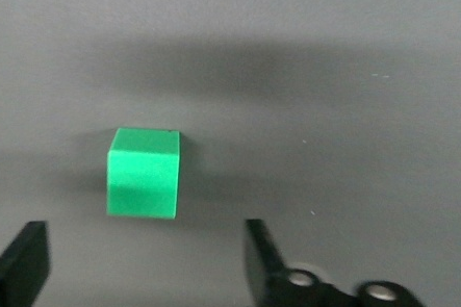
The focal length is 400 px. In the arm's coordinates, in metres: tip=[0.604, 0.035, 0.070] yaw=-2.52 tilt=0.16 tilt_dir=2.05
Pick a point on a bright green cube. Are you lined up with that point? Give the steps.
Bright green cube: at (143, 158)
Spot straight below the gripper: (153, 212)
Gap right in the picture: about -0.003 m
Gap up in the picture: about 0.028 m
Picture right, in the arm's axes = (cos(yaw), sin(yaw)) = (cos(-2.52), sin(-2.52)) = (-0.813, -0.582)
Picture up, in the arm's axes = (-sin(yaw), cos(yaw)) = (0.582, -0.813)
Move = gap right * picture right + gap up * picture up = -0.003 * (-0.813, -0.582) + 0.028 * (0.582, -0.813) = (0.019, -0.021) m
New position = tip + move = (0.604, 0.035) + (0.019, -0.021) = (0.623, 0.014) m
Distance to move = sqrt(0.019^2 + (-0.021)^2) = 0.028 m
Lined up (within 0.02 m)? 0.028 >= 0.02, so no
